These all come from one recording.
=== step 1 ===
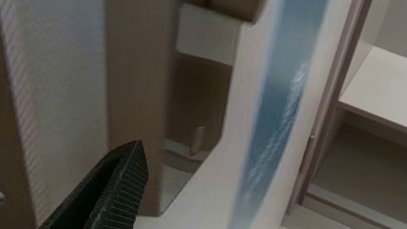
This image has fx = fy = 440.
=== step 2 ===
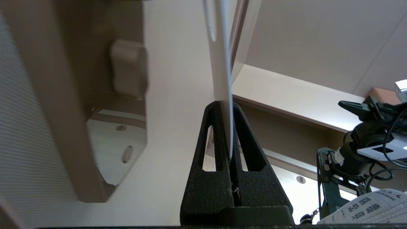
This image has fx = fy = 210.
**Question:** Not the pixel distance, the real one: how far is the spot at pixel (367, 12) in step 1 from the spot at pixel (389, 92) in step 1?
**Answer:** 0.31 m.

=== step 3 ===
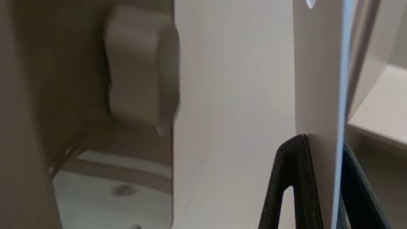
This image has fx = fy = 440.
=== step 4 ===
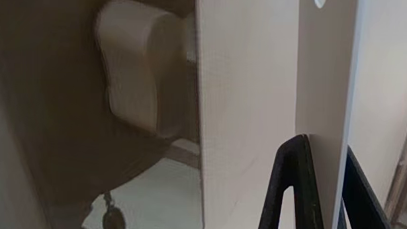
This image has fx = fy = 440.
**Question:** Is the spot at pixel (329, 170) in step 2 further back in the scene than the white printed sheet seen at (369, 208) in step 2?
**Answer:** Yes.

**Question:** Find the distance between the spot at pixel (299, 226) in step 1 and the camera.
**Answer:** 1.25 m.

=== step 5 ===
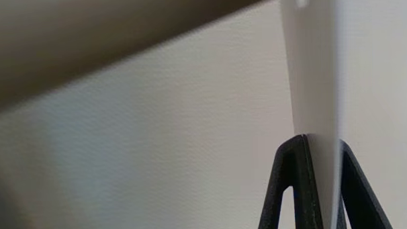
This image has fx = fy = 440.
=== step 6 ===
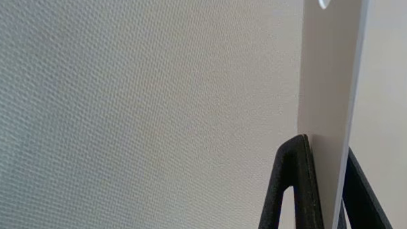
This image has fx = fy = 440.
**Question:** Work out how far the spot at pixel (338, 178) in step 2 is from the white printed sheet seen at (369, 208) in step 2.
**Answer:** 0.23 m.

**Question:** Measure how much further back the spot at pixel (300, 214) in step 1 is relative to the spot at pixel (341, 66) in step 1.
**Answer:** 0.23 m.

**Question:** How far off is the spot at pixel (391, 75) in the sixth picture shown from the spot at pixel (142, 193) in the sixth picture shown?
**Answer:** 0.35 m.

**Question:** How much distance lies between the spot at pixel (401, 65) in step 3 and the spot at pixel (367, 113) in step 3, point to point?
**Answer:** 0.29 m.

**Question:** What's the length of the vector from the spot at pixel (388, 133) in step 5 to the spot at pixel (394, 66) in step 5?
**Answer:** 0.07 m.

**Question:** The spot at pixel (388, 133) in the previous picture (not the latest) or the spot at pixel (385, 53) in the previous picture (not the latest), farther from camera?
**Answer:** The spot at pixel (388, 133) in the previous picture (not the latest).

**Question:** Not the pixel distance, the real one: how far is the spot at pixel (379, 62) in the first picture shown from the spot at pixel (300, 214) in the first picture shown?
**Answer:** 0.53 m.

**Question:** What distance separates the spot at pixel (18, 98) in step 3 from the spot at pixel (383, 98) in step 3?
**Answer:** 1.22 m.

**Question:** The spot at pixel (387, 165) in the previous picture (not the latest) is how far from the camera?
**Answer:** 0.42 m.

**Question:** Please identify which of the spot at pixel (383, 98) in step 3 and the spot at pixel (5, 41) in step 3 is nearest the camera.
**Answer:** The spot at pixel (5, 41) in step 3.

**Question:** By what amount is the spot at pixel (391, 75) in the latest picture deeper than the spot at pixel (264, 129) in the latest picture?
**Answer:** 0.17 m.

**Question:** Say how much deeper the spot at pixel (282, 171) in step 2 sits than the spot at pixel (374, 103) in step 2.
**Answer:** 0.71 m.

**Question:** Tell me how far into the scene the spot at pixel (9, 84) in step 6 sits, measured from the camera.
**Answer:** 0.17 m.

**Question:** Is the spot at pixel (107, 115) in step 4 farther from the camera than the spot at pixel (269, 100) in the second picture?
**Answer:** No.

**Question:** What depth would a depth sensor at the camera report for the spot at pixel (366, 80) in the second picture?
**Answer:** 1.19 m.

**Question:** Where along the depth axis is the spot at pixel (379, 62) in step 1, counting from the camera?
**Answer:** 1.34 m.

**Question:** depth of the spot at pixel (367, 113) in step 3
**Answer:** 1.15 m.

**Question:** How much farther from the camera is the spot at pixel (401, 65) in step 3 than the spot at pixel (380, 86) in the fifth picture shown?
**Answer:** 0.97 m.

